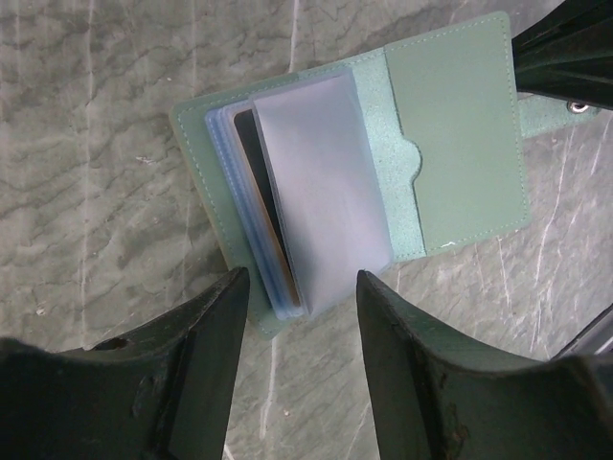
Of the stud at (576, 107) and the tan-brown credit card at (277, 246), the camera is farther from the stud.
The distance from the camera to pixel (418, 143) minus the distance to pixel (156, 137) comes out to 1.5 inches.
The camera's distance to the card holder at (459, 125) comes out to 6.9 inches.
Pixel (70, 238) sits 5.1 inches from the camera.
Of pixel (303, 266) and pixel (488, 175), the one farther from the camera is pixel (488, 175).
